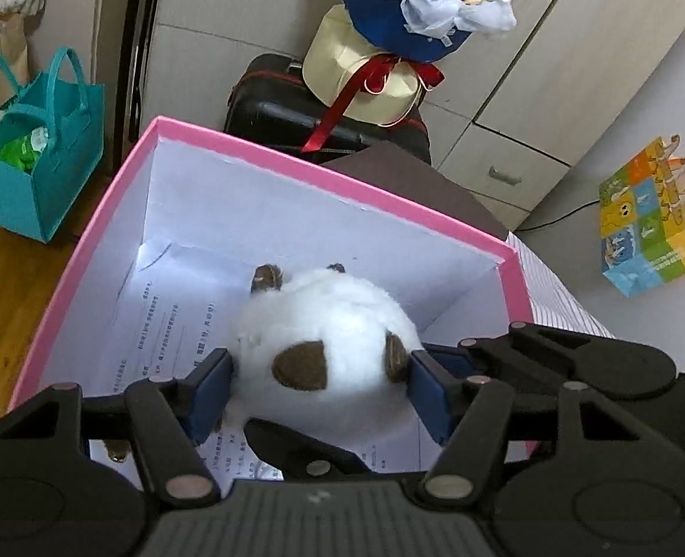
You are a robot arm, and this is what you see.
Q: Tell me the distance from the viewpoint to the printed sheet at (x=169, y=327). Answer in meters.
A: 0.242 meters
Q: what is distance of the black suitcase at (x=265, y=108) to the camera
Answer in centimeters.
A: 65.2 centimeters
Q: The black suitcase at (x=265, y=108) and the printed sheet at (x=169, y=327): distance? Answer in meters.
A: 0.506 meters
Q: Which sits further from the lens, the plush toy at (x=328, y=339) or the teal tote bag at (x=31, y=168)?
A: The teal tote bag
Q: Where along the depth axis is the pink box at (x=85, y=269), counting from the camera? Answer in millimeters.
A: 141 millimeters
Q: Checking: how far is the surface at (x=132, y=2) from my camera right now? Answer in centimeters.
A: 47.0 centimeters
